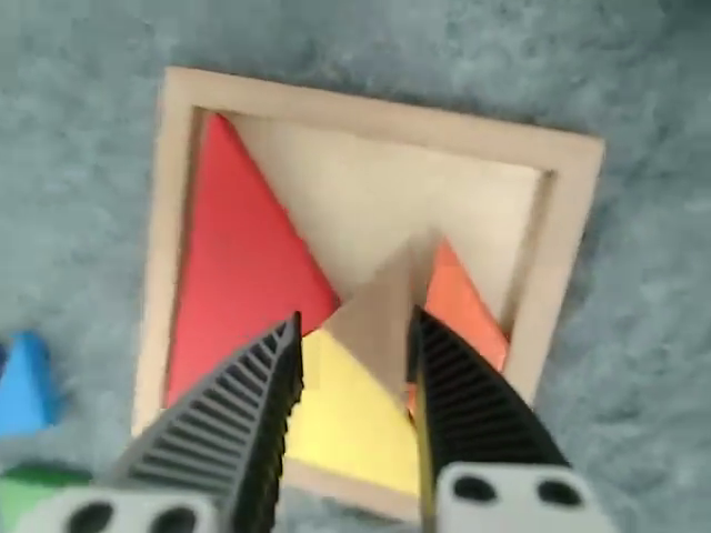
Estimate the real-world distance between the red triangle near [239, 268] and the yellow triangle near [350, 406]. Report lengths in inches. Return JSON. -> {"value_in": 2.1}
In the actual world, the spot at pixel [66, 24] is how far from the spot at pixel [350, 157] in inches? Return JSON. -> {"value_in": 4.0}
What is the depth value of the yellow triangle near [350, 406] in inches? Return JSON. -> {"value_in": 6.0}
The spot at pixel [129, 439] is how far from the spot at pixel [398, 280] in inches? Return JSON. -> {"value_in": 4.6}
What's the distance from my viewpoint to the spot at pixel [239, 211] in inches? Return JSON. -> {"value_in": 5.8}
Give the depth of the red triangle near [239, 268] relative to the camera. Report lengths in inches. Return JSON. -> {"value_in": 6.0}
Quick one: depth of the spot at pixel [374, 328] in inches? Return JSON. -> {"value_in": 5.6}
